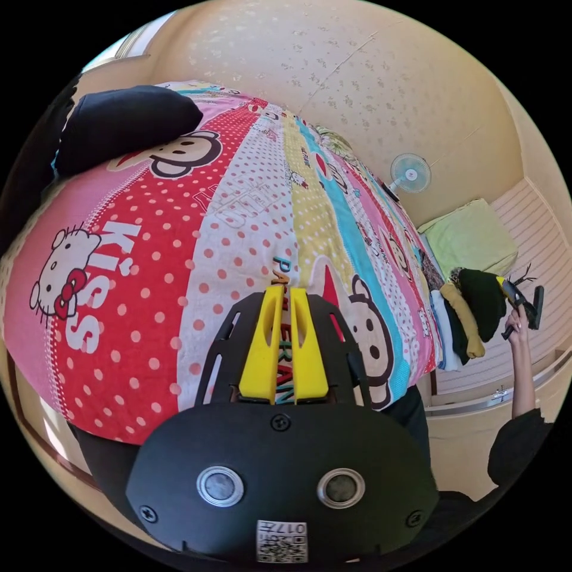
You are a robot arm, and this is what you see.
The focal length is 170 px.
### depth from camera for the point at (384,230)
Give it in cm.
52.4 cm

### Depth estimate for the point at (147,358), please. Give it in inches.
3.2 in

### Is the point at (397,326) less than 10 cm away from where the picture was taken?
nope

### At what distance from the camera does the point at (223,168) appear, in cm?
20.1 cm

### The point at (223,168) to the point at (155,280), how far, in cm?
20.3 cm

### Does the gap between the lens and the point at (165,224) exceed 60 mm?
yep

